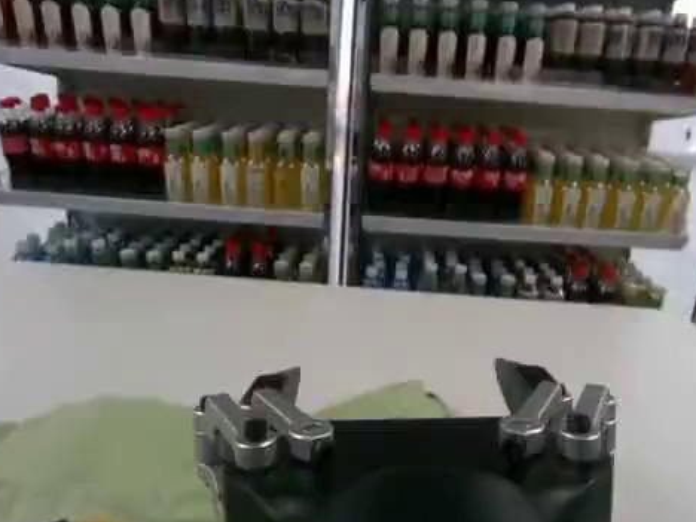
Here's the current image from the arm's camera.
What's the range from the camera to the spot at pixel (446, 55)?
1251 mm
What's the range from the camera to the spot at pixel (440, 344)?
502 mm
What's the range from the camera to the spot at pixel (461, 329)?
536 mm
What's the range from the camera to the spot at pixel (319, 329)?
522 mm
